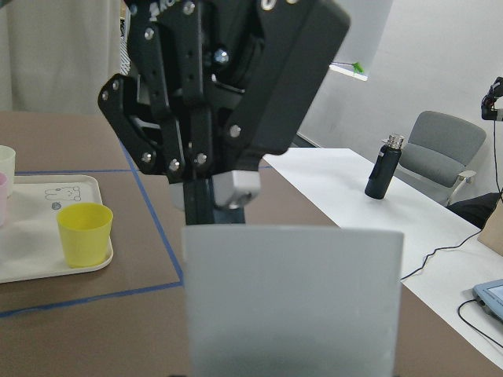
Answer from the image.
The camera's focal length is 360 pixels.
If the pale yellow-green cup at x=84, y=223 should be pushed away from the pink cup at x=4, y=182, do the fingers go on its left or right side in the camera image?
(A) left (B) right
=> (A)
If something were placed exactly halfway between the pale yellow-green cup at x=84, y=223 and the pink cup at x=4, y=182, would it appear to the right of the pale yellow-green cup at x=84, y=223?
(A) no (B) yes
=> (A)
